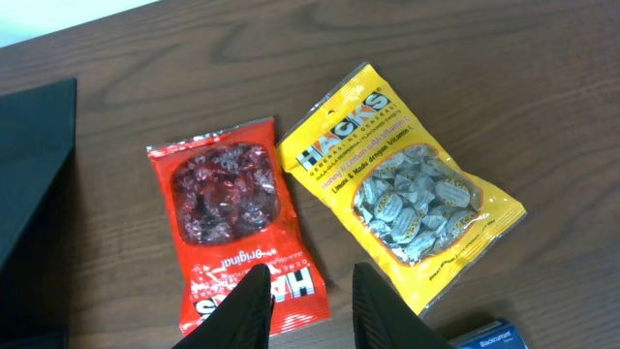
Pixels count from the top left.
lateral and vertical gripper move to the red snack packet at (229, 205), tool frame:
left: 6.1cm, down: 5.3cm
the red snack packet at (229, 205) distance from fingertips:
16.2cm
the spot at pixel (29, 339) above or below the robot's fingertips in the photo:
below
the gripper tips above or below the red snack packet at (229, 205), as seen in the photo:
below
